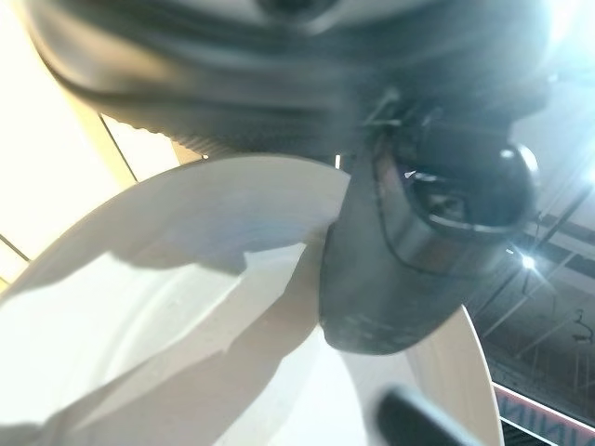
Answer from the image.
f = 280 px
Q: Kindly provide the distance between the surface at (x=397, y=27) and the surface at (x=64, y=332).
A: 0.126 meters
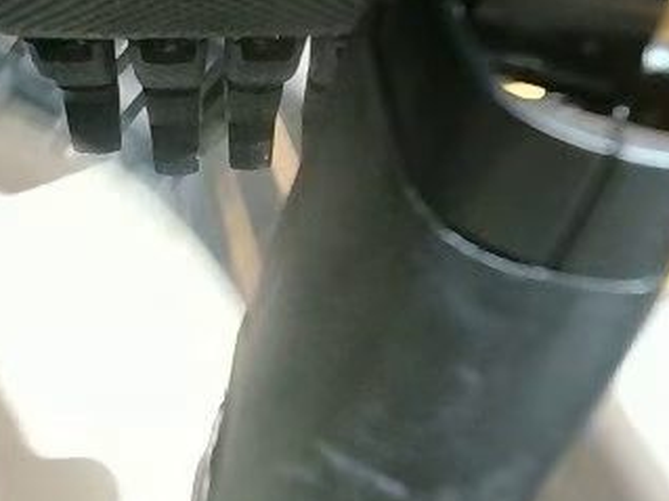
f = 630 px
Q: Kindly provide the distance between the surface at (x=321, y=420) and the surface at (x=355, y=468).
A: 0.006 meters
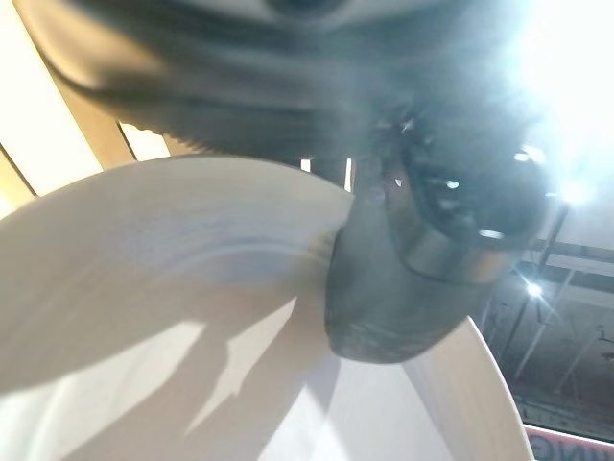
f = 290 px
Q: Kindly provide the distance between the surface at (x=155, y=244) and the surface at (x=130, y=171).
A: 0.061 meters
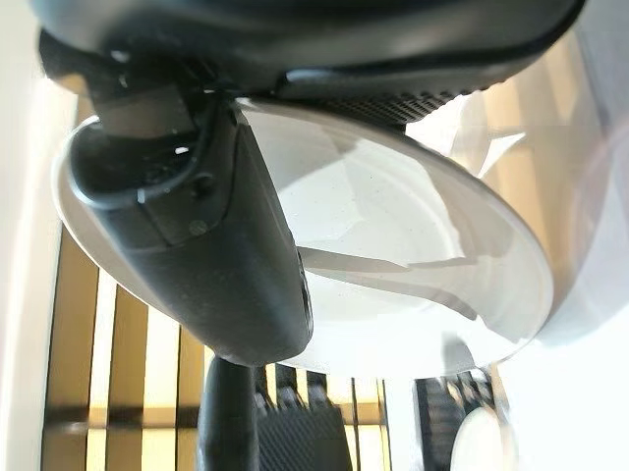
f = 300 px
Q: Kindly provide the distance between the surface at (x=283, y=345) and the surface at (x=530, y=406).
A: 0.115 meters
